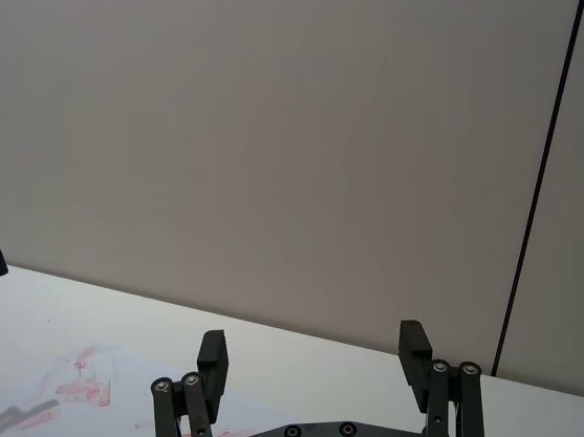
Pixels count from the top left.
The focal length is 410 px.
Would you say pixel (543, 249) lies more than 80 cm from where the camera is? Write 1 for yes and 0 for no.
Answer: 0
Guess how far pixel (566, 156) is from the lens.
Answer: 38.6 cm
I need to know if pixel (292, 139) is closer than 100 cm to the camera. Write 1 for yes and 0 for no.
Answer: 1
